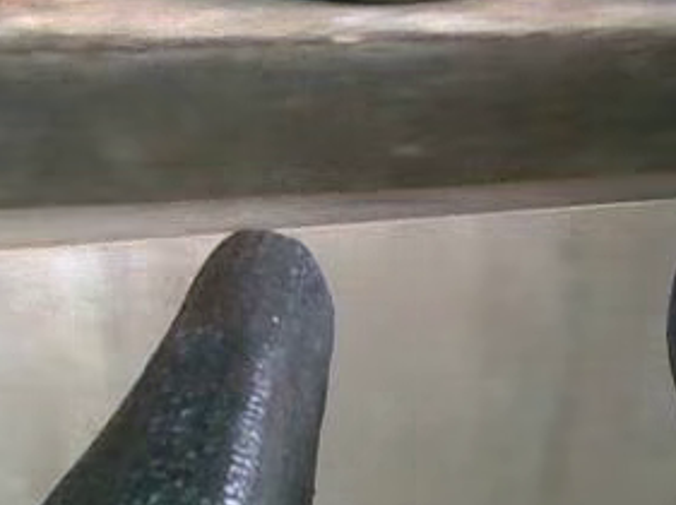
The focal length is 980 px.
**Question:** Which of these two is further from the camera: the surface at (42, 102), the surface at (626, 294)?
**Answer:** Farther: the surface at (626, 294)

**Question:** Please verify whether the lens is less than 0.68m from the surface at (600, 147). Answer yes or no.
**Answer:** yes

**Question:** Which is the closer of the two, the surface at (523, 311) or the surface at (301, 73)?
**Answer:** The surface at (301, 73).

